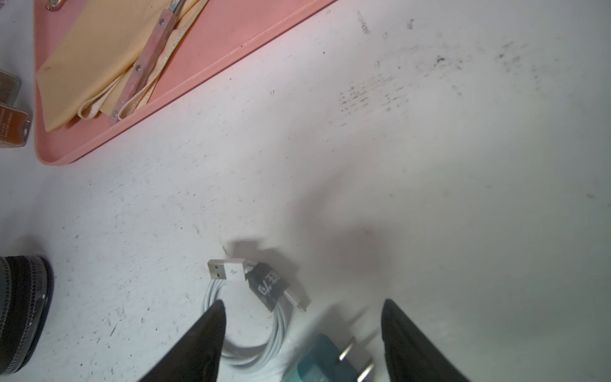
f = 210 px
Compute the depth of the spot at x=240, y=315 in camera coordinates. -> 15.2 centimeters
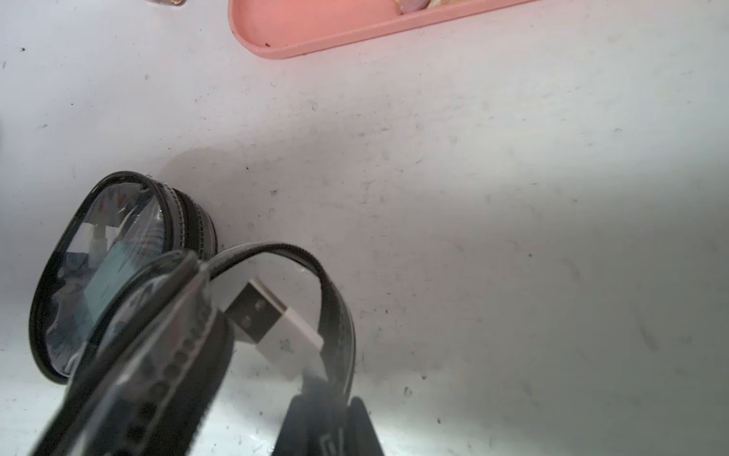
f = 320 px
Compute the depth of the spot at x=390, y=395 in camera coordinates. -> 14.5 centimeters
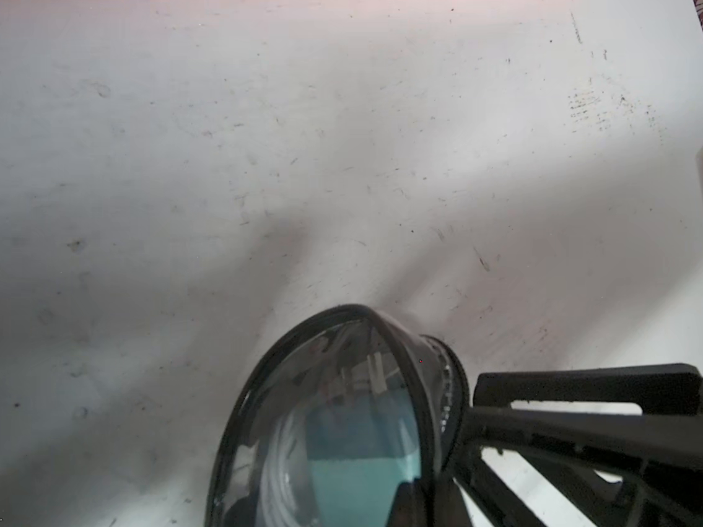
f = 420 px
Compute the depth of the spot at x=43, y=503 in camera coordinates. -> 13.7 centimeters
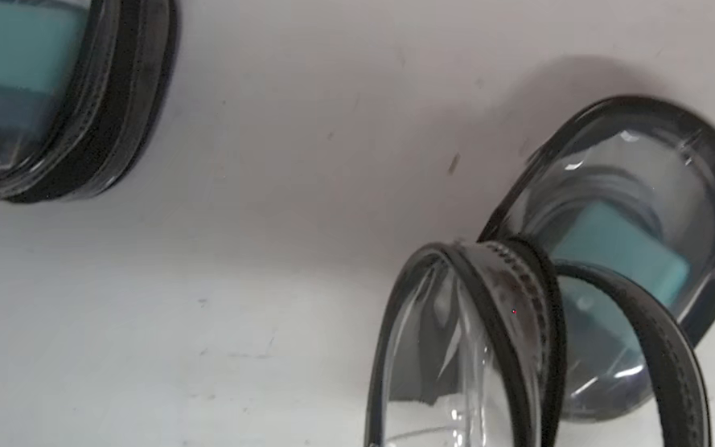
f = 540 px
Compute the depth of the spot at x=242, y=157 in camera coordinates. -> 24.3 centimeters
